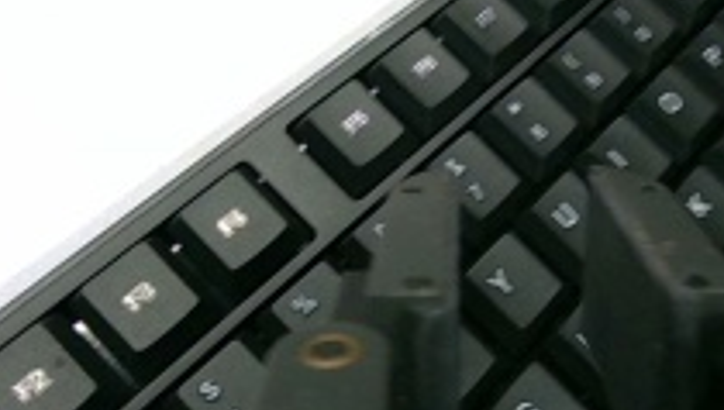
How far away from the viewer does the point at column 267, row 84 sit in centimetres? 16.8 cm.
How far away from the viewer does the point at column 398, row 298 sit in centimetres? 7.9 cm.
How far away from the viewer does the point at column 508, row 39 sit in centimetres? 15.1 cm.
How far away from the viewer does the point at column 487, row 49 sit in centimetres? 15.0 cm.
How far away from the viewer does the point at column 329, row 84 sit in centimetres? 14.7 cm.
